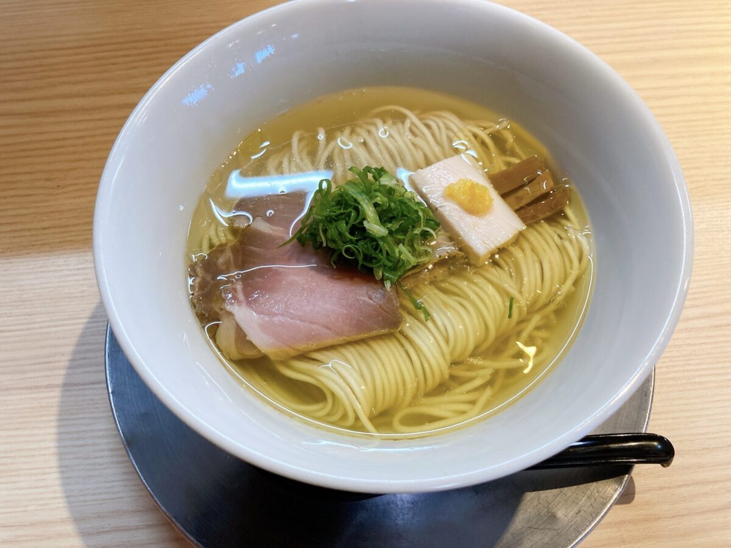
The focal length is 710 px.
**Give me the width of the chopped green onion at 370,224, please.
[1] 2.8 inches
[2] 1.8 inches**
2

**Depth to the chopped green onion at 370,224, please.
[1] 6.1 inches
[2] 9.9 inches**
2

**Tell me how far into the scene the black spoon handle sits, measured from the camera.
[1] 5.4 inches
[2] 9.3 inches
[3] 3.2 inches**
2

